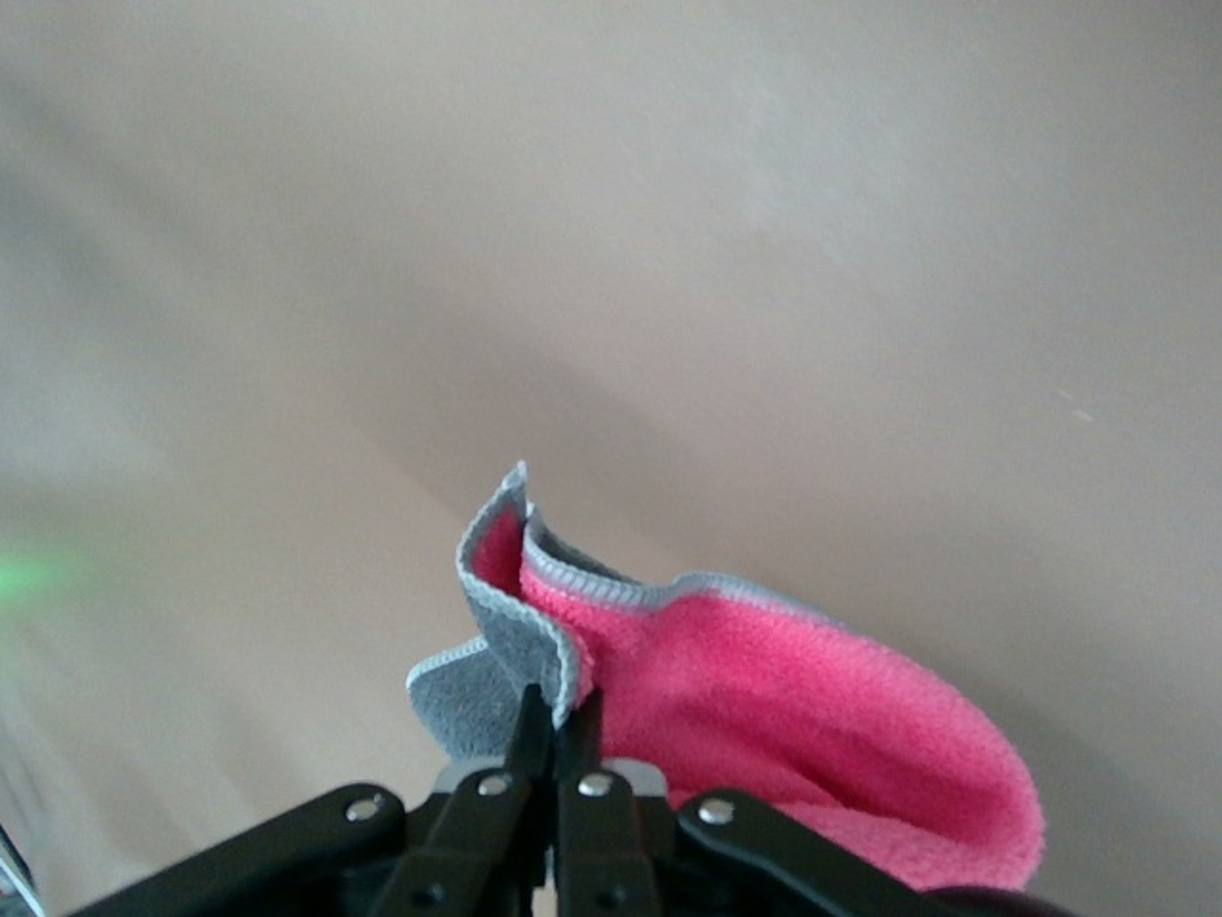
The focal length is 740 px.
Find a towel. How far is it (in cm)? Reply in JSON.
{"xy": [732, 686], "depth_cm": 17.5}
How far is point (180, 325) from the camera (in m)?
0.562
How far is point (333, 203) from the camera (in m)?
0.495
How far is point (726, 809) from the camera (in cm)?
10.9
